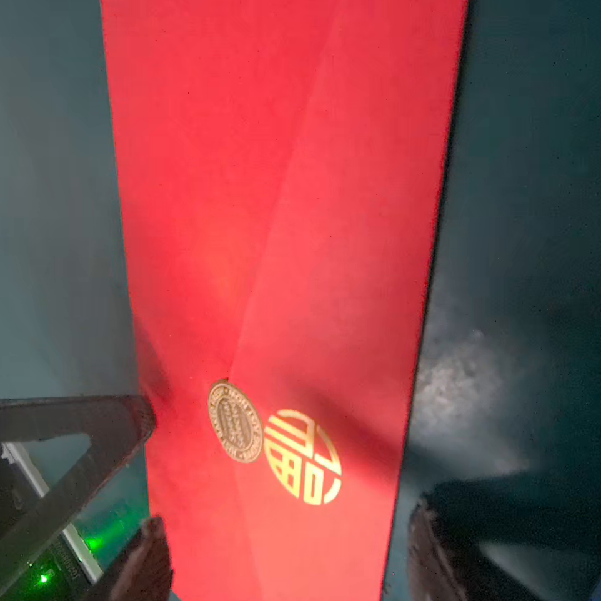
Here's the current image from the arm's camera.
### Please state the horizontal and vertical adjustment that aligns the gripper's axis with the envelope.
0.0 in to the right, 3.6 in up.

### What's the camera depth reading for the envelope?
3.4 in.

